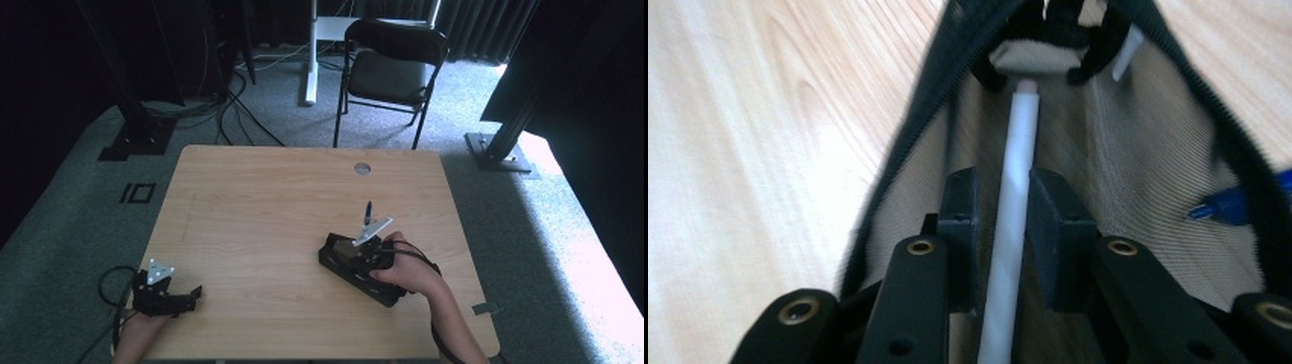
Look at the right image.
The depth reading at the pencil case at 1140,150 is 15.2 cm.
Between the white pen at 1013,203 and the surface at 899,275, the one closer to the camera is the surface at 899,275.
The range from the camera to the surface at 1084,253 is 7.4 cm.
